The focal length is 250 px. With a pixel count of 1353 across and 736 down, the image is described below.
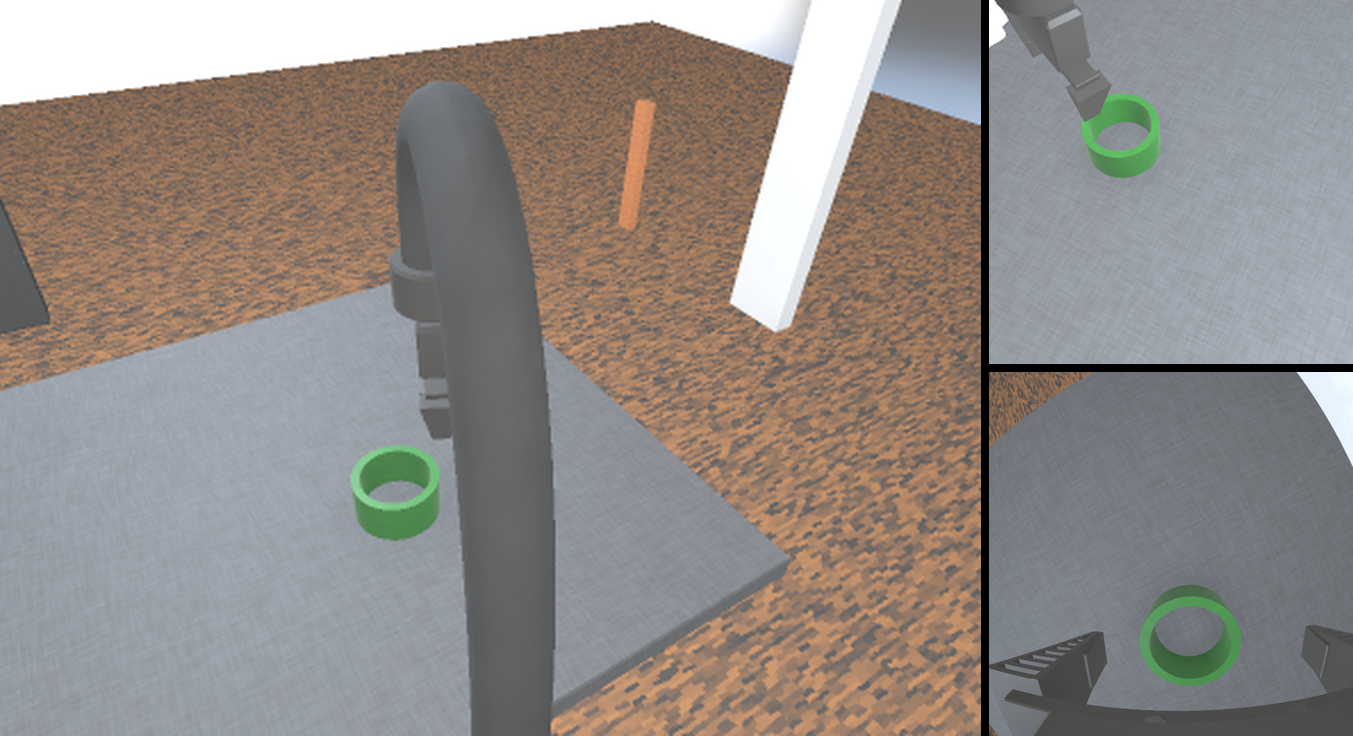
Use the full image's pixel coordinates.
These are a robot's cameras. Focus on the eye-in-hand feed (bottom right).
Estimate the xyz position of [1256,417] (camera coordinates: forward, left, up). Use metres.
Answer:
(0.243, -0.096, 0.153)

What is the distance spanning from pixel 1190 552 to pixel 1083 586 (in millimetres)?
124

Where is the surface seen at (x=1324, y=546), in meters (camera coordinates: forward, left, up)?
(0.252, -0.177, 0.008)

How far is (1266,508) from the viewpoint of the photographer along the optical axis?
0.827ft

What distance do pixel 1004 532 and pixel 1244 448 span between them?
0.302 metres

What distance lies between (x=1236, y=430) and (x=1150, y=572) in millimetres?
180

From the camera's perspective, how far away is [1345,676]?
70 mm

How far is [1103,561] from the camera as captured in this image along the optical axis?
26.6 centimetres

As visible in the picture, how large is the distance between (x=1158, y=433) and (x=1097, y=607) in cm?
20.4

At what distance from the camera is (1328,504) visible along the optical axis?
247 mm

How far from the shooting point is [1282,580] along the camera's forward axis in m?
0.258

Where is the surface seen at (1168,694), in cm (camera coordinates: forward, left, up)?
(27.7, 0.4, -17.4)

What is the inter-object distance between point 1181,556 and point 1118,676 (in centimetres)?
16.6

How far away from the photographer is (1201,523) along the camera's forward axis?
25.7 centimetres

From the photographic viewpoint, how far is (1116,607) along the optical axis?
0.270 m

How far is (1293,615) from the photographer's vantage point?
0.261m

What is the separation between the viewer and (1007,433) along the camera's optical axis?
257 millimetres
